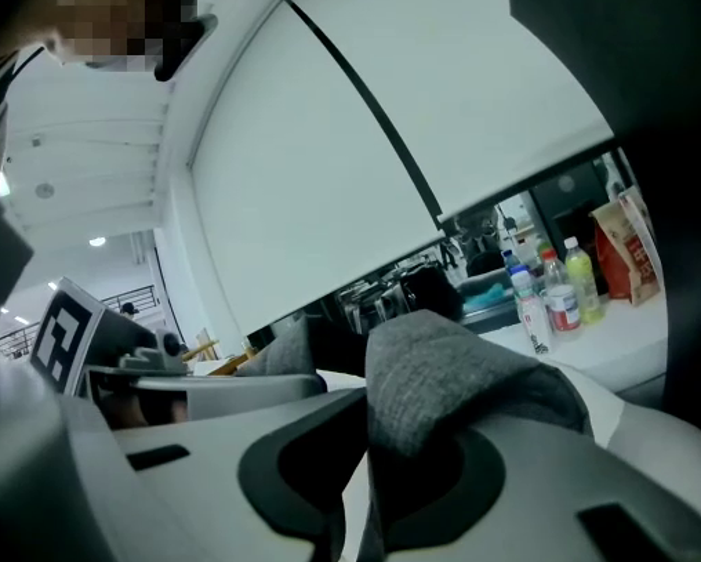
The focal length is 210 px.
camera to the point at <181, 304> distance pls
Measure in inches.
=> About 90.0 inches from the camera.
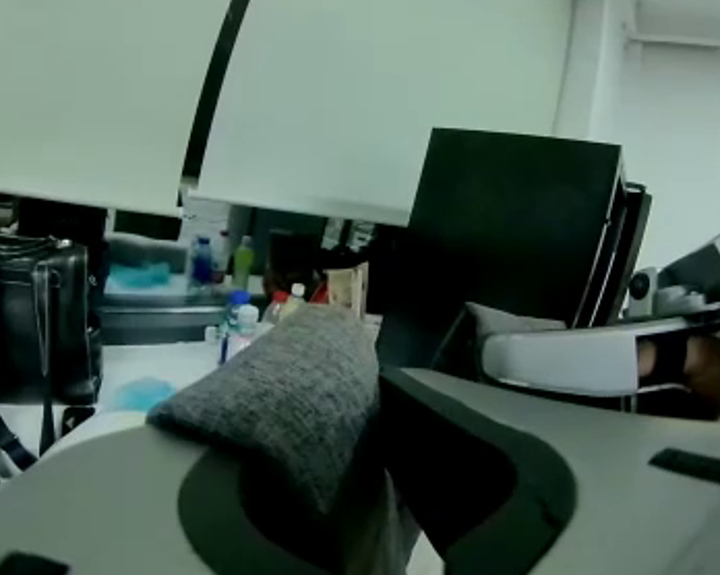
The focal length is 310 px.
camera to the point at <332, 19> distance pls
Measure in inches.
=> About 20.7 inches from the camera.
